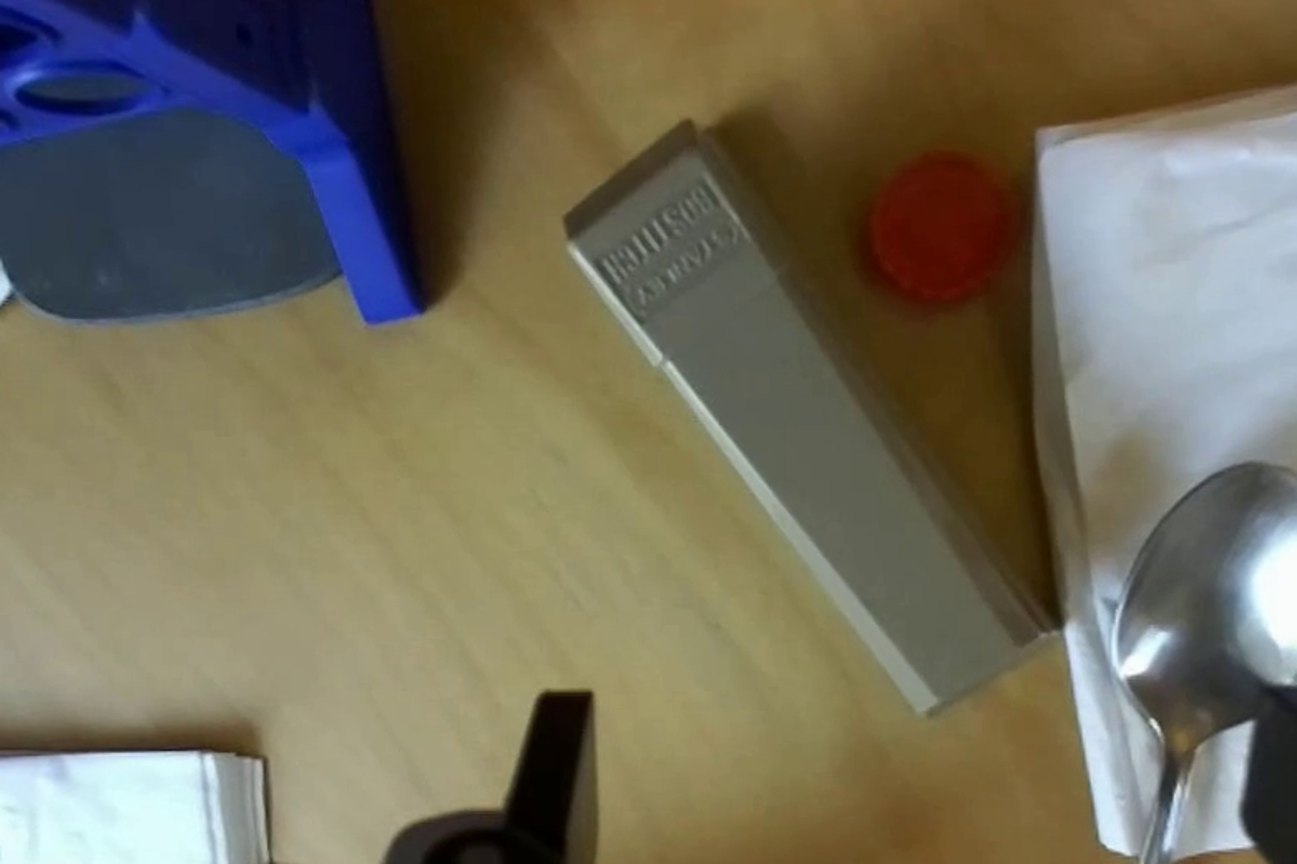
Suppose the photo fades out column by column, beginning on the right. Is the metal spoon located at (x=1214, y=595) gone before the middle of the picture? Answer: Yes.
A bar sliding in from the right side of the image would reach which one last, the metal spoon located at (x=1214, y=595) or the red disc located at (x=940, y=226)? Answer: The red disc.
